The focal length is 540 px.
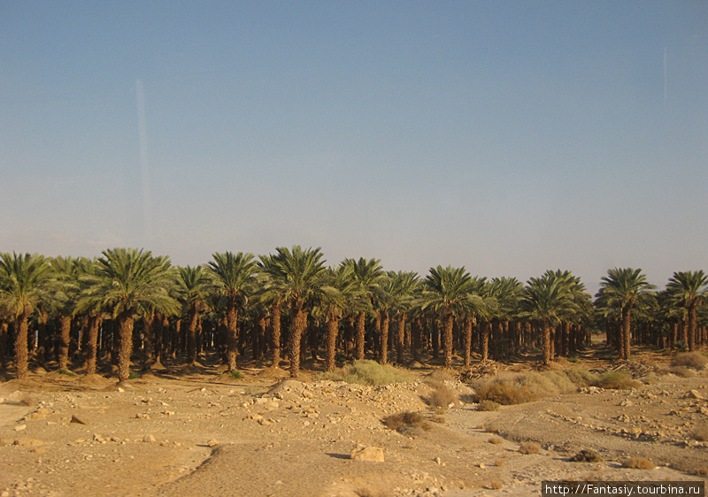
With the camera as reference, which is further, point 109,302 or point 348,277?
point 348,277

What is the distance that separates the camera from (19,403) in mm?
22828

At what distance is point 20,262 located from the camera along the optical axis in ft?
110

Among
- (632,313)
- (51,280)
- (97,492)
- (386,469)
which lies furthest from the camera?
(632,313)

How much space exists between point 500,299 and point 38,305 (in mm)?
40166

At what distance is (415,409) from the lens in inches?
1034

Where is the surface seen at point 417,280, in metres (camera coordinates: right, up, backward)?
(6.19, -3.16, -53.06)

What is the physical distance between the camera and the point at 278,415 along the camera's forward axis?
20938 mm

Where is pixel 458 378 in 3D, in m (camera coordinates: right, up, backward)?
(7.27, -9.05, -37.59)

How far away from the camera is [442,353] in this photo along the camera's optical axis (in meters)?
61.4

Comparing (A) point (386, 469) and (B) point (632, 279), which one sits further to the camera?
(B) point (632, 279)

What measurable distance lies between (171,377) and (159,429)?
72.4 feet

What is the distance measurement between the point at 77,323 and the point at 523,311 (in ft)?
126

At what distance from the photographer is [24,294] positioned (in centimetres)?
3347

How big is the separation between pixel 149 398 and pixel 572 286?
45.6 m

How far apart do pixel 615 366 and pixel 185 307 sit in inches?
1374

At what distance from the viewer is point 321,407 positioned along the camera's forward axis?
22.7 meters

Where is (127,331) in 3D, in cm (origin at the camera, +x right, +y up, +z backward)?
(-1388, -508, -3328)

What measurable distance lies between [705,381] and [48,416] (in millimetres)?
35149

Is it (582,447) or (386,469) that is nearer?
(386,469)

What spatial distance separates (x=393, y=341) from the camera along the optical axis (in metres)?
62.1

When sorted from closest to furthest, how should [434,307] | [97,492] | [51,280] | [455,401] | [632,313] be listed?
[97,492]
[455,401]
[51,280]
[434,307]
[632,313]

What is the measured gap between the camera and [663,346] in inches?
2709
